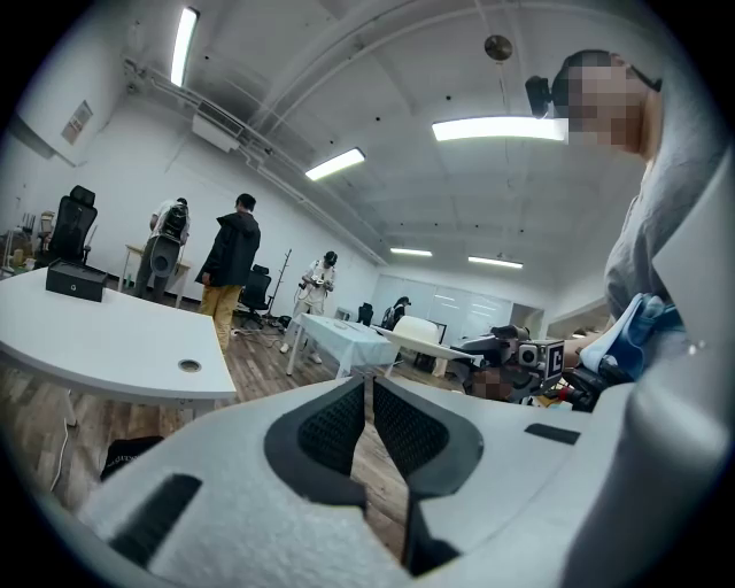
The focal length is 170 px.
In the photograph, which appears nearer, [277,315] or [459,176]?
[459,176]

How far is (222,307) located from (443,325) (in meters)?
3.849

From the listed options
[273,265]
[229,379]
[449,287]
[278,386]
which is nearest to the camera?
[229,379]

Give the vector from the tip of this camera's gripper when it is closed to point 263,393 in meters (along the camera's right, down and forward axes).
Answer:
(-0.943, 0.856, 1.202)

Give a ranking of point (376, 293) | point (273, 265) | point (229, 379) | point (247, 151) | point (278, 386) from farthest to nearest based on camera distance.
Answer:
point (376, 293)
point (273, 265)
point (247, 151)
point (278, 386)
point (229, 379)

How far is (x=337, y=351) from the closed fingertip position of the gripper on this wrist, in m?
1.440

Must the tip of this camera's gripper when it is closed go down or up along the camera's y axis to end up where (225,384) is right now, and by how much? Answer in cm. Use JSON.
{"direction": "down", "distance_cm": 17.6}

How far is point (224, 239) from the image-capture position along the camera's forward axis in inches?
49.53

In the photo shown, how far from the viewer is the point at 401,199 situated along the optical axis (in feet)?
12.248

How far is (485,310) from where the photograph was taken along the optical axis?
419.8cm

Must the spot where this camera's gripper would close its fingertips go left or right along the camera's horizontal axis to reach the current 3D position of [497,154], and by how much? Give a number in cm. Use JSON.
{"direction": "right", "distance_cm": 186.6}

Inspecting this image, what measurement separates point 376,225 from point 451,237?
237.4cm

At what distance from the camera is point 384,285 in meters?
6.088

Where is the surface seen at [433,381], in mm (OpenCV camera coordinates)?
(1307, 1761, 3106)

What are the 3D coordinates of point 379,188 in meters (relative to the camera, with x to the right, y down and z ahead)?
(0.279, -2.360, 3.606)

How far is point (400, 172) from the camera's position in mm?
2934

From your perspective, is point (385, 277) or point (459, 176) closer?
point (459, 176)

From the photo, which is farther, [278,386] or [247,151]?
[247,151]

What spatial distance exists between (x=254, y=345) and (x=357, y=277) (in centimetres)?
403.7

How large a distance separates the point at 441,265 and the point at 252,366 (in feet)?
17.532

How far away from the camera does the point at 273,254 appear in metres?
3.502

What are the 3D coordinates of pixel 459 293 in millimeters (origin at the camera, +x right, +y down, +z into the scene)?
(2675, 16, 4691)

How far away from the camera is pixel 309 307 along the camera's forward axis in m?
2.487

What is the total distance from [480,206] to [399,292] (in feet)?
11.398

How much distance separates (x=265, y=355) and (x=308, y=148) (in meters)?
3.755

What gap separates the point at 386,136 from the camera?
2.177 m

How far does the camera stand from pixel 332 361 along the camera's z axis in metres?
2.782
